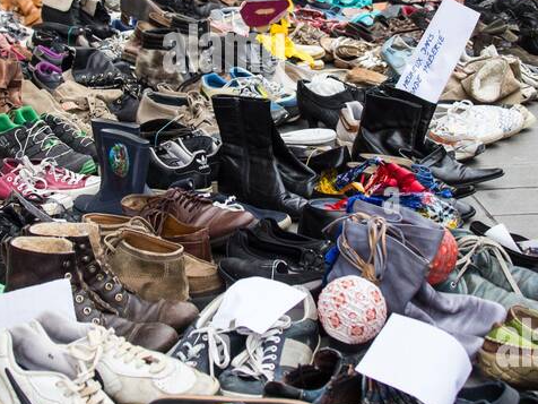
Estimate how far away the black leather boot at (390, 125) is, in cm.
460.9
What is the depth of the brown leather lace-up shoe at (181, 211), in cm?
367.8
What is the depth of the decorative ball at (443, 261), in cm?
339.5
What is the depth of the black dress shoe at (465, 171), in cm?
454.7
